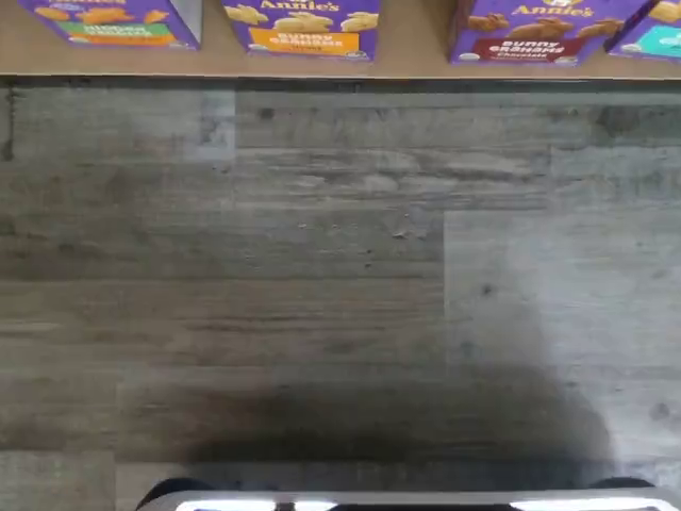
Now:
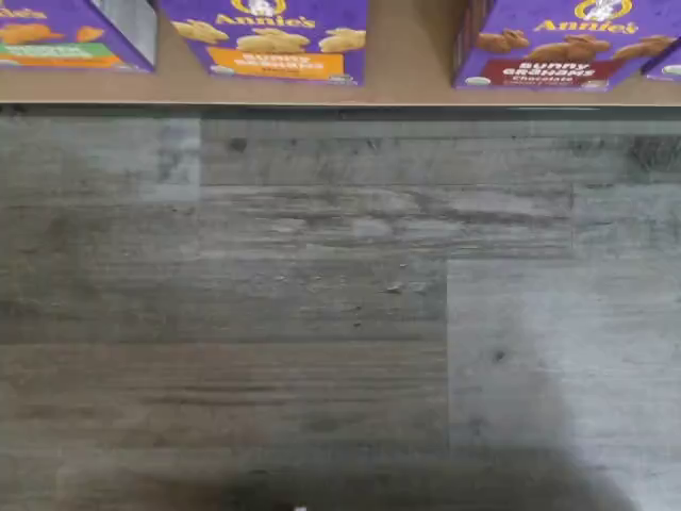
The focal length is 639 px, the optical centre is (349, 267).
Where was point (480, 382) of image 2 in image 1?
[471, 313]
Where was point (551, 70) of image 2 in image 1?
[528, 48]
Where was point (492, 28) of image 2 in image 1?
[478, 12]
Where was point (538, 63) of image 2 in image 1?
[518, 41]
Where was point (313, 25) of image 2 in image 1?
[337, 9]
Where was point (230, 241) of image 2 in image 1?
[261, 194]
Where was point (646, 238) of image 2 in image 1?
[612, 193]
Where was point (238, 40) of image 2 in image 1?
[276, 22]
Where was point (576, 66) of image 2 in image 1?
[548, 44]
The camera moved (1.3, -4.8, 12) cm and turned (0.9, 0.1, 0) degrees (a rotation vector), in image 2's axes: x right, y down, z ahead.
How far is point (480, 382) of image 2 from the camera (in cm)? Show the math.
Match in image 1: (471, 313)
Lens distortion: small
With the camera's turn undone = (471, 313) rotated by (-0.9, -0.1, 0) degrees = (470, 323)
Parallax in y = 323 - 382 = -59 px
Pixels from centre = 323 - 267 = 56 px
Depth = (focal length * move down - pixels from centre * move ahead) / parallax = (639 * (-4.8) - 56 * 12) / (-59) = (-3067.2 - 672) / (-59) = -3739.2 / (-59) = 63.4 cm
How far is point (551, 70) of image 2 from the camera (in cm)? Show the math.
Match in image 1: (528, 48)
Lens distortion: small
With the camera's turn undone = (528, 48) rotated by (-0.9, -0.1, 0) degrees = (526, 59)
Parallax in x = 526 - 551 = -25 px
Pixels from centre = 526 - 349 = 177 px
Depth = (focal length * move right - pixels from centre * move ahead) / parallax = (639 * 1.3 - 177 * 12) / (-25) = (830.7 - 2124) / (-25) = -1293.3 / (-25) = 51.7 cm
